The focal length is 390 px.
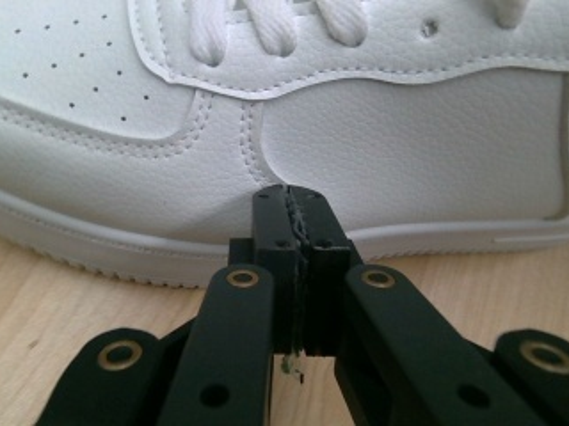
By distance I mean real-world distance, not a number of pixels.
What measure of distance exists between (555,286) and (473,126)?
3.67 inches

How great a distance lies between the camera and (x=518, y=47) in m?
0.099

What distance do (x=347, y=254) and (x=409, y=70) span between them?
0.181 feet

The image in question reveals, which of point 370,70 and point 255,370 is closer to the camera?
point 255,370

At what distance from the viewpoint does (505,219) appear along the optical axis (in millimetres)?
152

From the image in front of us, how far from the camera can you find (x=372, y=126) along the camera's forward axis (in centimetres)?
11.0

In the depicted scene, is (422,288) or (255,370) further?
(422,288)

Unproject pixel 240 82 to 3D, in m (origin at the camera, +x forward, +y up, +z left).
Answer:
(0.095, 0.033, 0.011)

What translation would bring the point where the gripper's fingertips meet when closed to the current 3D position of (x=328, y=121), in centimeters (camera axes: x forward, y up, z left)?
(-1.0, 2.6, -1.2)

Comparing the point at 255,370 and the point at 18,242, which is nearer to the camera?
the point at 255,370

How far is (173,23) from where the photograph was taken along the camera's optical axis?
0.106 metres

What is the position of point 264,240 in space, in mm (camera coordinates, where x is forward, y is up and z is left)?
(82, -6, 5)

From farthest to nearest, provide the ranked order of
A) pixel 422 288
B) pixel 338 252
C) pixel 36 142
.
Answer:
pixel 422 288 → pixel 36 142 → pixel 338 252

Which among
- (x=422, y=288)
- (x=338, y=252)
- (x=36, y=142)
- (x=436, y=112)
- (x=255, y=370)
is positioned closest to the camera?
(x=255, y=370)

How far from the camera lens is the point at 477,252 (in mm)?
170

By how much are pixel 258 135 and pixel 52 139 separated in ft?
0.196

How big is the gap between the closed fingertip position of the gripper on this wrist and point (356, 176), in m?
0.025

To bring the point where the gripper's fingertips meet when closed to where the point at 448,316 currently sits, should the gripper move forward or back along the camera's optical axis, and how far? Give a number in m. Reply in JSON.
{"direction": "forward", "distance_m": 0.042}

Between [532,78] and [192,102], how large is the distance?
0.297ft

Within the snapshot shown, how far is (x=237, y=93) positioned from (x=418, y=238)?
0.083 metres

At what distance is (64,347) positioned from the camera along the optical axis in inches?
4.42

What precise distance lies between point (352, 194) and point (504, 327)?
9.2 cm

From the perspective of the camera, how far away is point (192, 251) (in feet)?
0.346

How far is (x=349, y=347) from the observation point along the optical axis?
77mm

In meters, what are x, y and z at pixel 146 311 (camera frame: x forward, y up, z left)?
(0.124, -0.033, 0.046)

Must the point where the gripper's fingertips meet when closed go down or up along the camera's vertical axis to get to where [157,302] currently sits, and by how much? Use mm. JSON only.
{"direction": "down", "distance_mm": 28}

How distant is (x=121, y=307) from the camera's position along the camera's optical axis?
12.2cm
